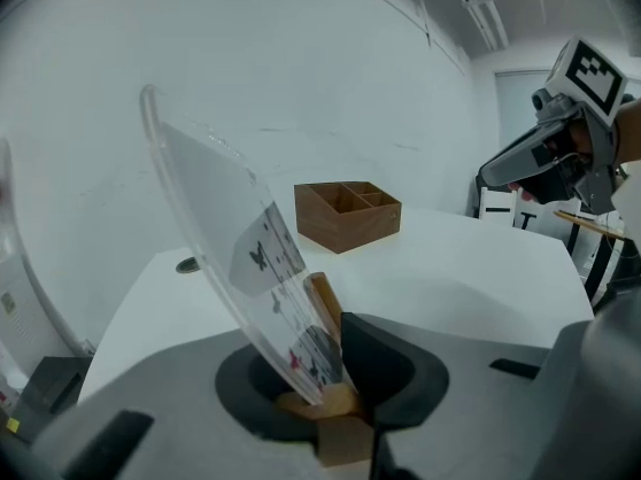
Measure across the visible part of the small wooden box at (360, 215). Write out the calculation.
Physical size ≈ 23.6 cm
Endpoints: (296, 220), (400, 213)
Size in the image = √((400 − 296)² + (220 − 213)²) = 104 px
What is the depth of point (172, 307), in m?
0.167
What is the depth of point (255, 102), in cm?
49.9
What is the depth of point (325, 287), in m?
0.121
